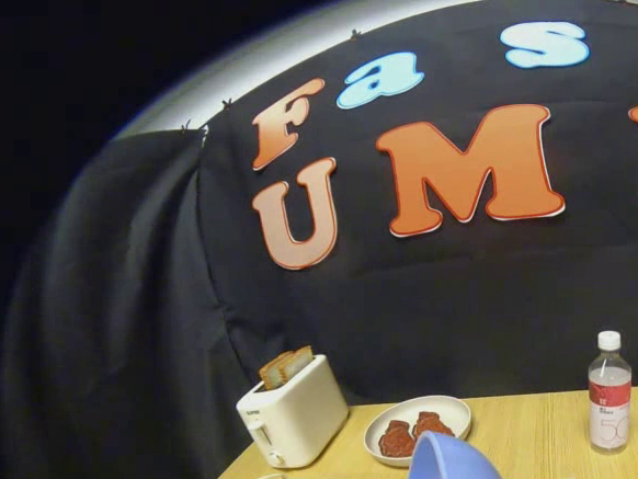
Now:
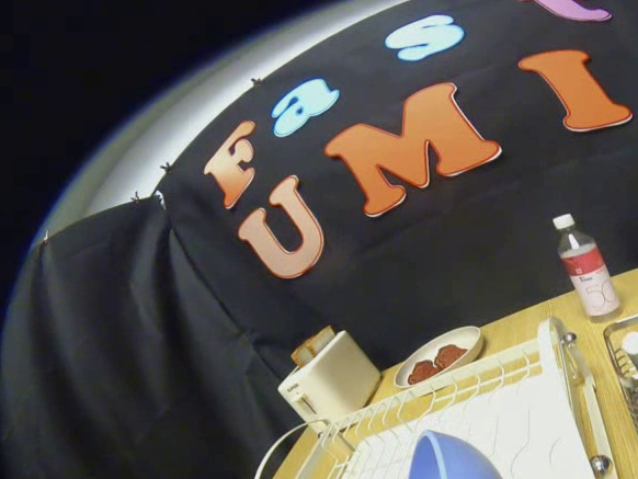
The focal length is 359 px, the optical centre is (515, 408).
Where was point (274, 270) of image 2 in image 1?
[274, 254]
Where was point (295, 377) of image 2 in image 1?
[258, 401]
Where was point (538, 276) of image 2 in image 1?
[549, 365]
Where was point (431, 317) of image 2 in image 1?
[420, 368]
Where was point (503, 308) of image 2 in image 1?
[500, 387]
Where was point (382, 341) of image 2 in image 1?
[359, 371]
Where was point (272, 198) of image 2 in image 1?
[300, 176]
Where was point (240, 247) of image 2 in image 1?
[250, 216]
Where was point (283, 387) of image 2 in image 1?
[243, 407]
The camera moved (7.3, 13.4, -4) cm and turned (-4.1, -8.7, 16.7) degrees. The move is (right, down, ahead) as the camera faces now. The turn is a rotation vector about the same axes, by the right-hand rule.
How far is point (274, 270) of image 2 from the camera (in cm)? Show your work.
In image 1: (274, 254)
Lens distortion: too large to triangulate
Depth by eye: about 76.4 cm
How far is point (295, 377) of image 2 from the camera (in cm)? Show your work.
In image 1: (258, 401)
Lens distortion: too large to triangulate
Depth by eye: about 58.4 cm
